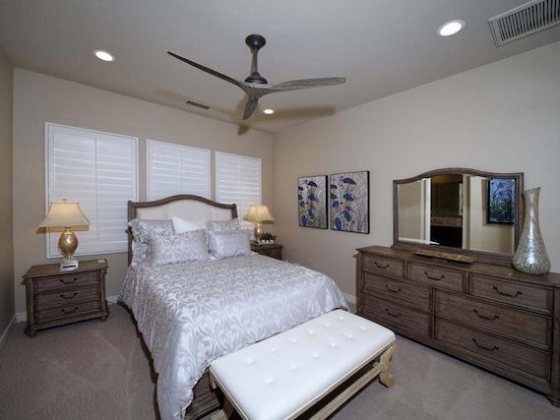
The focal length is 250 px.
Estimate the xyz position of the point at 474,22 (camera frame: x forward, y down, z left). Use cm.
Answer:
(193, -144, -149)

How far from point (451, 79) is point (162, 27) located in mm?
2885

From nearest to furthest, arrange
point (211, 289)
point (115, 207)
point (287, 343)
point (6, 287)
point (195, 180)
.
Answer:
point (287, 343), point (211, 289), point (6, 287), point (115, 207), point (195, 180)

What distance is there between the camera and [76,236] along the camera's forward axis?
3.00 metres

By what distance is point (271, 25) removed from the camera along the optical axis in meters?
1.97

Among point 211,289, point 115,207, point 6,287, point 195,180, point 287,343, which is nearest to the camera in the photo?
point 287,343

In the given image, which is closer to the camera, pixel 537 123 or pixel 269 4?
pixel 269 4

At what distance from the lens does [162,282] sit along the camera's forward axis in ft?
7.20

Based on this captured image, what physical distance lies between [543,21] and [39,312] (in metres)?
5.13

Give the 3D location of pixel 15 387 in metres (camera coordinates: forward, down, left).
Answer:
(1.84, 1.34, 2.00)

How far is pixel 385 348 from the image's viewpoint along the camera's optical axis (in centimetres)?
181

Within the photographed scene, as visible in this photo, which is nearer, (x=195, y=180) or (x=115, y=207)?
(x=115, y=207)

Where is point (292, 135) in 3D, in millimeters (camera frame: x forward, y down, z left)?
(4564, -1372, -230)

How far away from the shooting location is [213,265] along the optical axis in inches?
108

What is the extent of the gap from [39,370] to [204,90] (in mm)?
3217

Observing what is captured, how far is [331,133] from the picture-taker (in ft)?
12.9

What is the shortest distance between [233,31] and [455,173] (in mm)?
2580

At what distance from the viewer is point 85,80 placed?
2.93 metres

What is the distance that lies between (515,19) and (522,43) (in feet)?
1.35

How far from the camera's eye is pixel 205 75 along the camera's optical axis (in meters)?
2.73

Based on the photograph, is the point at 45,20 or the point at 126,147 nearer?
the point at 45,20

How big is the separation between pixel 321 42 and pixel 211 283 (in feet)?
7.61

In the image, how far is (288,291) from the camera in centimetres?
211
